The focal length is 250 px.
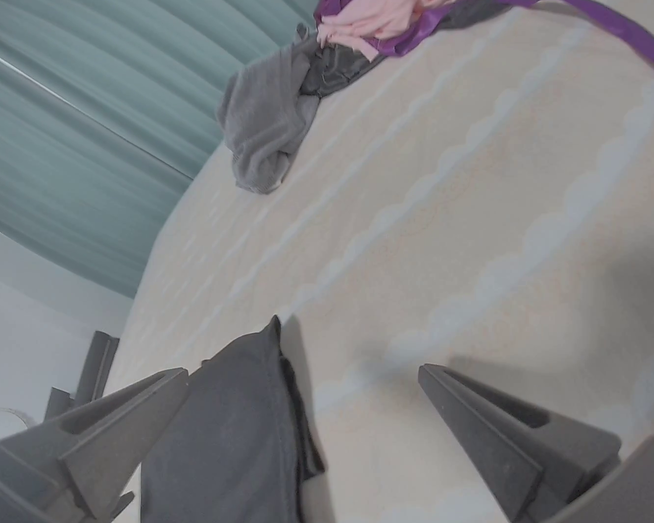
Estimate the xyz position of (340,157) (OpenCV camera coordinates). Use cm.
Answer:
(1.5, -10.2, 24.0)

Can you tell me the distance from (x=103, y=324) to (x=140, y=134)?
180.6cm

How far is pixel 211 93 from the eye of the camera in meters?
1.163

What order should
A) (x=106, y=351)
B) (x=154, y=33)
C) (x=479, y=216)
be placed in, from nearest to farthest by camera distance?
(x=479, y=216) < (x=154, y=33) < (x=106, y=351)

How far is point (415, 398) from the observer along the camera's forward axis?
10.9cm

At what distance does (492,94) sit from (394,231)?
122 mm

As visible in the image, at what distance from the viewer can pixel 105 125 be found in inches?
42.00

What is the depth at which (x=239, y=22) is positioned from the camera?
934mm

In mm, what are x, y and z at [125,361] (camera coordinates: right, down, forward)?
(-602, 318, 605)

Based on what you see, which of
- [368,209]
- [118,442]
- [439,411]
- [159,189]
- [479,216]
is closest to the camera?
[118,442]

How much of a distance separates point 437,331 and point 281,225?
0.191 metres

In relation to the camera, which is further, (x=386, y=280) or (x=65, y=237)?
(x=65, y=237)

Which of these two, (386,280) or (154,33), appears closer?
(386,280)

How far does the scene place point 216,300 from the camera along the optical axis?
30.0 centimetres

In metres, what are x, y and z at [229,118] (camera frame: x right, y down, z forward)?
(-0.131, -0.196, 0.300)

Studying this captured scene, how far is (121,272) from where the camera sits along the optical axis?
192.0 centimetres

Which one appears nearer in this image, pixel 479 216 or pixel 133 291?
pixel 479 216

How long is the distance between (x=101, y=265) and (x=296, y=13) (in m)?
2.498

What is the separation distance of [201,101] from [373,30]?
1.360 m

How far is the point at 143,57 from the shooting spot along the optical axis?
0.894 metres

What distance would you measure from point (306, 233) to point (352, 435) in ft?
0.524

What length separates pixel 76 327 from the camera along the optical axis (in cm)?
164.4

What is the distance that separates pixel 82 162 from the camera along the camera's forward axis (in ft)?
3.808
